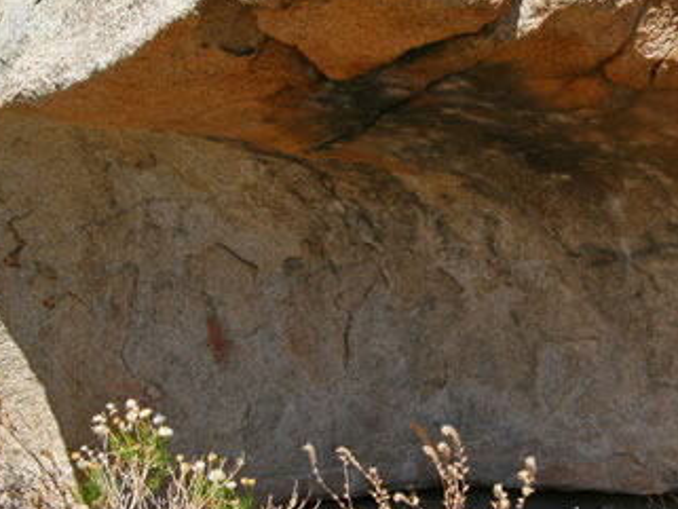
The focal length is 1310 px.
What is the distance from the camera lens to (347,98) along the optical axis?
357 cm

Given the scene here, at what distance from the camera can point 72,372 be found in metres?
4.46

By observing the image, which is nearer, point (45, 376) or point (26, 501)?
point (26, 501)

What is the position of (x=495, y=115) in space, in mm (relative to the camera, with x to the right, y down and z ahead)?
(434, -385, 3623)

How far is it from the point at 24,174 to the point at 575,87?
1834 millimetres

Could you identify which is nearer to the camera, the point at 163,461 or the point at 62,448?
the point at 163,461

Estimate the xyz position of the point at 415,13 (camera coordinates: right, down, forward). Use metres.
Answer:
(0.18, -0.57, 3.13)

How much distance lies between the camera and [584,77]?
11.1 ft

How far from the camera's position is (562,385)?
4292mm

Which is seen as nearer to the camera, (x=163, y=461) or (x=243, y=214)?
(x=163, y=461)

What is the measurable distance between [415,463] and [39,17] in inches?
76.9

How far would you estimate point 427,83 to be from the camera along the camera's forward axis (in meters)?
3.47

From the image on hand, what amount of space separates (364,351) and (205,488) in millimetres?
1071

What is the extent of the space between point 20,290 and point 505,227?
1.60m

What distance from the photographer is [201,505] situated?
3330 mm

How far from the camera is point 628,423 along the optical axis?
417 centimetres

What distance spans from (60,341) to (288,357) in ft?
2.50

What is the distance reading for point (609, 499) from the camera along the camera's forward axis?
442 centimetres

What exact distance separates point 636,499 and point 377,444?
92 centimetres

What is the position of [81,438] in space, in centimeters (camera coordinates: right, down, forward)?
(-86, 62, 447)

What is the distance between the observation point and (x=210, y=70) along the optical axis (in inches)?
134
